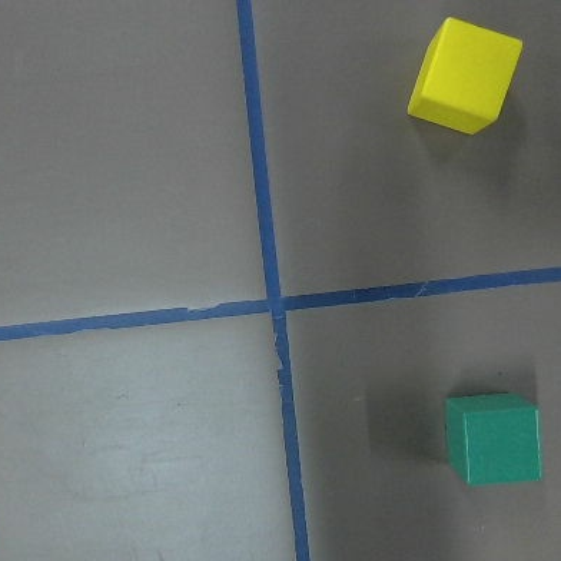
For the green block at (493, 430), the width is 58 millimeters.
In camera coordinates, the yellow block at (471, 60) has a depth of 398 millimeters.
The z-distance from the camera to the green block at (493, 430) is 423 millimeters.
The actual distance between the green block at (493, 430) and the yellow block at (471, 60) is close to 227 millimeters.
